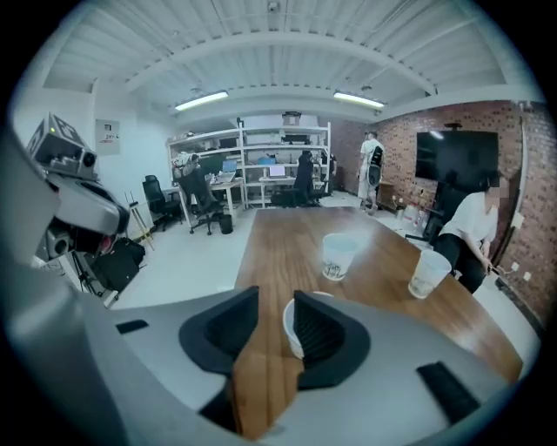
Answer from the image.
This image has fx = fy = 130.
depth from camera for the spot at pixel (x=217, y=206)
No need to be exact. 213 centimeters
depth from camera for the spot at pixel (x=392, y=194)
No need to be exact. 258 centimeters
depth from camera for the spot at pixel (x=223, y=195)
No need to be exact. 287 centimeters
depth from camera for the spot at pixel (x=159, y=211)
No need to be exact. 210 centimeters
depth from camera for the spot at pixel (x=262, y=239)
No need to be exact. 45 centimeters
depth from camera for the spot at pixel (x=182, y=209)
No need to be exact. 270 centimeters
